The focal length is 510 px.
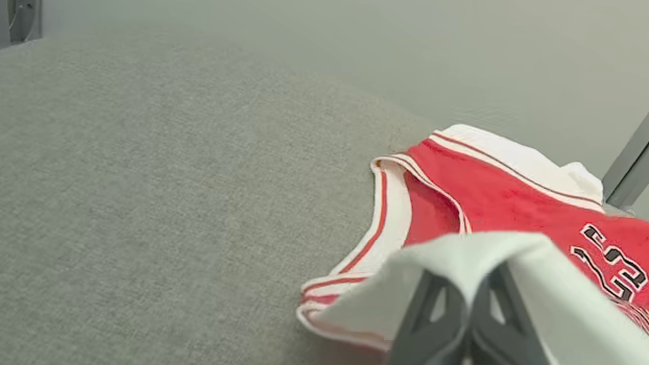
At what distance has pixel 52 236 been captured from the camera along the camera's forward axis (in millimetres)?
245

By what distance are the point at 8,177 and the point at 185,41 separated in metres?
0.230

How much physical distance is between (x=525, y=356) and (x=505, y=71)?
765 mm

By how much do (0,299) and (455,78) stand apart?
2.279 ft

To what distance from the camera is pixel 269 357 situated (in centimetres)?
21.6

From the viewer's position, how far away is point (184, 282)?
0.784 ft

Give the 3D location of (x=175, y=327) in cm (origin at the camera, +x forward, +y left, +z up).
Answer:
(21.9, 5.8, -5.9)

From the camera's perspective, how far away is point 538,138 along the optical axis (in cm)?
78.9

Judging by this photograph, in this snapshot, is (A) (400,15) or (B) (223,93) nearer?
(B) (223,93)

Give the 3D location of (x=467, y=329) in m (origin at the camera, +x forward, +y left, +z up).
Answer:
(0.077, -0.022, -0.023)

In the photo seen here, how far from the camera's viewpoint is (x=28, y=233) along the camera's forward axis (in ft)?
0.803

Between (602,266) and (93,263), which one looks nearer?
(93,263)

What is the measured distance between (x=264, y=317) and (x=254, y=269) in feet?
0.094

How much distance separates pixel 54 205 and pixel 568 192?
337 mm

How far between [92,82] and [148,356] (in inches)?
8.53

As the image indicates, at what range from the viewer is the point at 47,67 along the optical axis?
37.6cm

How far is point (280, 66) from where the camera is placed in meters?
0.476

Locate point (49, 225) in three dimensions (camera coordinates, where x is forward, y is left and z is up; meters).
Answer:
(0.250, 0.116, -0.020)

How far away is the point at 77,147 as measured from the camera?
30.1cm

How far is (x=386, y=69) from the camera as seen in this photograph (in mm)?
820

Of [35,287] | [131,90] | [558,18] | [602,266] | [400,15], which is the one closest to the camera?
[35,287]

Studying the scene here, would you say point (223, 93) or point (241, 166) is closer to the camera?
point (241, 166)

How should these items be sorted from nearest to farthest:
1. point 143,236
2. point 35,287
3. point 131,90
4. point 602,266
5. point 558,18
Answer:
point 35,287 < point 143,236 < point 602,266 < point 131,90 < point 558,18
